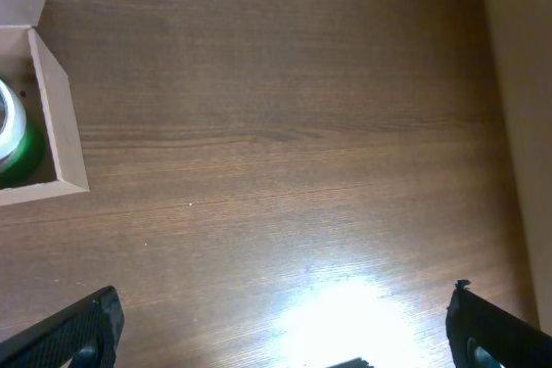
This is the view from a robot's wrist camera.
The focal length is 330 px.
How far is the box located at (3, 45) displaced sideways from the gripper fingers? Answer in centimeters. Left by 25.7 cm.
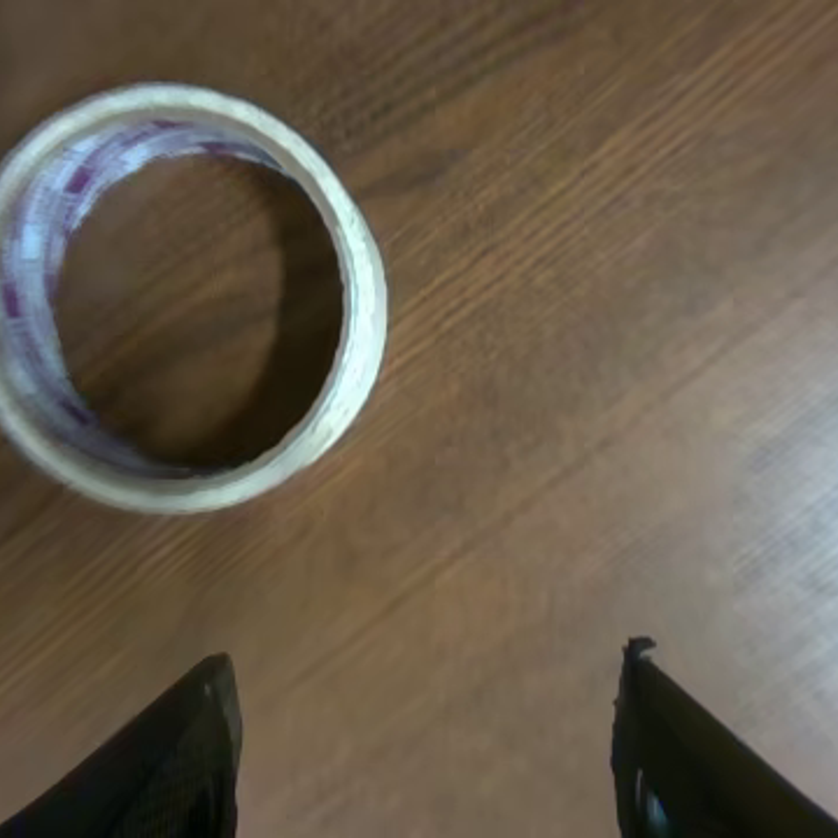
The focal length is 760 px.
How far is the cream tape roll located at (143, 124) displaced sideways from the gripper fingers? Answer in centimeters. Left by 6.2 cm.
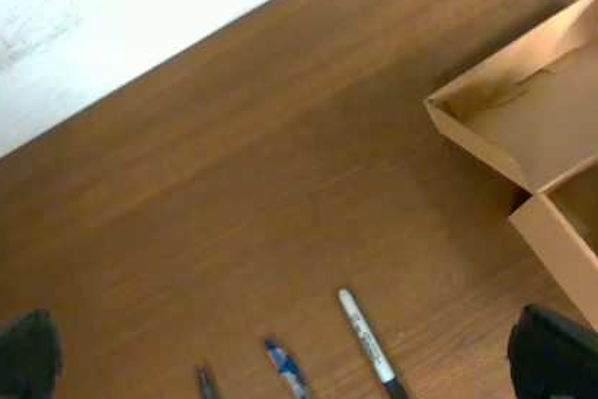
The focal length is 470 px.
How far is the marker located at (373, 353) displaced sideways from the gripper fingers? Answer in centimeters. Right by 7.4 cm.
